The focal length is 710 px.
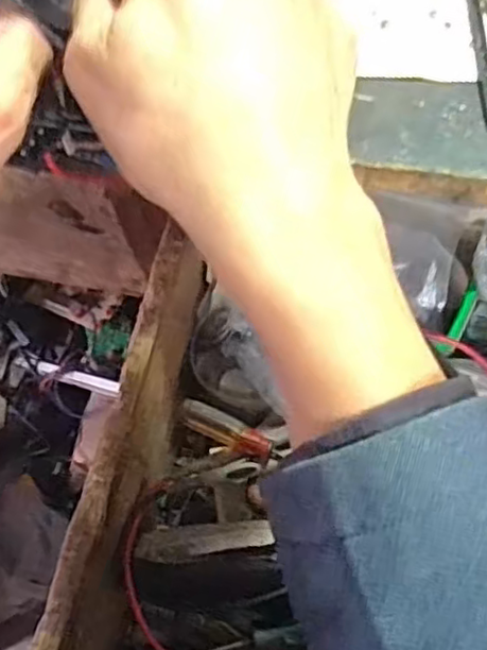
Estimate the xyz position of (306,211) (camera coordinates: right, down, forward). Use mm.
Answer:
(18, -32, 199)

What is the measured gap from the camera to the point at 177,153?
0.204 m

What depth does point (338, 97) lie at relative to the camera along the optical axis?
231 mm

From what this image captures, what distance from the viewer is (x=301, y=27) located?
0.745 ft

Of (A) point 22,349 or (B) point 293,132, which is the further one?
(A) point 22,349

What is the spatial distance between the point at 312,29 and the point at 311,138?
43 millimetres

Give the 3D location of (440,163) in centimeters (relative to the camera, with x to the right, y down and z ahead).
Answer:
(8.6, -7.1, 30.7)

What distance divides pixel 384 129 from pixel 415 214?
0.384 ft

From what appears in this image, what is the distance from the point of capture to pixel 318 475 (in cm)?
19.9

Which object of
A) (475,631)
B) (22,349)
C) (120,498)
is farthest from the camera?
(22,349)

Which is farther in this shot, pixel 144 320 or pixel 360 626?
pixel 144 320

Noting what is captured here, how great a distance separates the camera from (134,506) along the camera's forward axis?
39.8 centimetres

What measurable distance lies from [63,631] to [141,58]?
0.874 feet

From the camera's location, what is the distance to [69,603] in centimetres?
34.3

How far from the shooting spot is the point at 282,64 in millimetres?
215

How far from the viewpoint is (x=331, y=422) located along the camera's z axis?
19.9 cm

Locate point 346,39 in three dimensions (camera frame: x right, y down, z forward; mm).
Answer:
(35, -98, 243)

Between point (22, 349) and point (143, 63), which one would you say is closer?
point (143, 63)

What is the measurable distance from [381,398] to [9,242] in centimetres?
38.7

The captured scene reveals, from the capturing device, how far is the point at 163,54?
20.5cm

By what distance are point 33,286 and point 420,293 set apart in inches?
23.95

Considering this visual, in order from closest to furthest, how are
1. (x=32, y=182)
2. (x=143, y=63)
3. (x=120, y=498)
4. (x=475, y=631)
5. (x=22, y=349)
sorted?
(x=475, y=631), (x=143, y=63), (x=120, y=498), (x=32, y=182), (x=22, y=349)

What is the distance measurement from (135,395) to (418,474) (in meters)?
0.217
